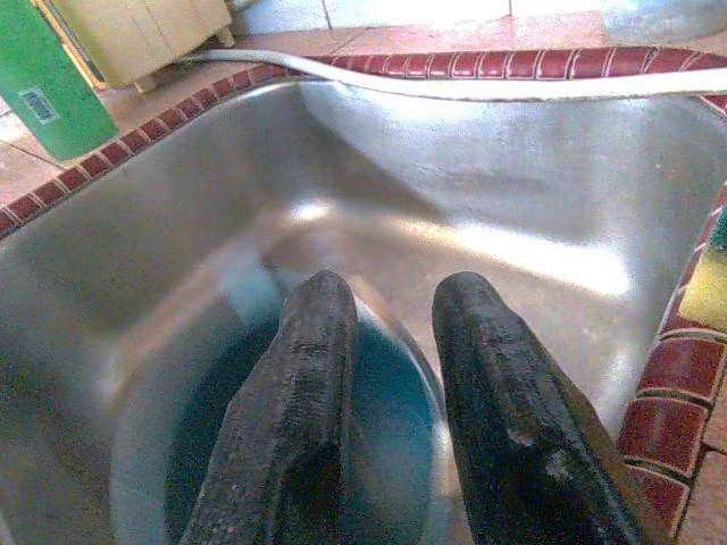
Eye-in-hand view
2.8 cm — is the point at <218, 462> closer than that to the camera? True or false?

false

